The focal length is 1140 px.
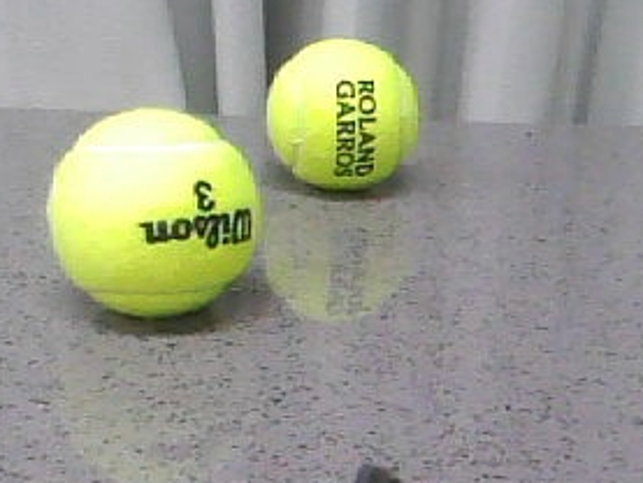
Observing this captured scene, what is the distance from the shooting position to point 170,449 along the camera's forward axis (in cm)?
30.5

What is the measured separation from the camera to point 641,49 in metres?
0.662

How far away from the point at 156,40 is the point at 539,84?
21.9cm

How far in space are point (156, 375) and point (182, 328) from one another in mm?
33

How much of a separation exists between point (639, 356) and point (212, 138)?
156 millimetres

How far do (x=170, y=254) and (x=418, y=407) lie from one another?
0.090m

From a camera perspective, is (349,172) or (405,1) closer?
(349,172)

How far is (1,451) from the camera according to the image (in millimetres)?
301

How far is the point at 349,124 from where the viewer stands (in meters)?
0.491

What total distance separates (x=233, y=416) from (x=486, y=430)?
0.072m

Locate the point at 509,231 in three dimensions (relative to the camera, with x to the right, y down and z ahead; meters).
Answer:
(0.080, -0.004, 0.481)

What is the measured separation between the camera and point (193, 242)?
13.92 inches

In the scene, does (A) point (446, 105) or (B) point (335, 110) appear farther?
(A) point (446, 105)

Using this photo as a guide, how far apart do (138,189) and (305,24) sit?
0.330 m

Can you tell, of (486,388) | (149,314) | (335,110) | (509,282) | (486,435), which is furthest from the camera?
(335,110)

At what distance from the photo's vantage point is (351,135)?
1.616 ft

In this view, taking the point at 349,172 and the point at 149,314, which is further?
the point at 349,172

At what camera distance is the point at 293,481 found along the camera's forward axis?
0.953ft

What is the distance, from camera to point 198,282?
36.2 cm

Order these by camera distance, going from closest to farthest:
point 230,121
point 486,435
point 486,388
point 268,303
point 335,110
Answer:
point 486,435 → point 486,388 → point 268,303 → point 335,110 → point 230,121

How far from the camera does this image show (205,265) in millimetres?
359

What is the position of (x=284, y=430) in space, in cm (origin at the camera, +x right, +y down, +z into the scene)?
(-1.0, 5.3, 31.4)

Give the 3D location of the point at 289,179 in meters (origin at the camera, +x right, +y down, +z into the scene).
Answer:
(-0.015, -0.029, 0.541)
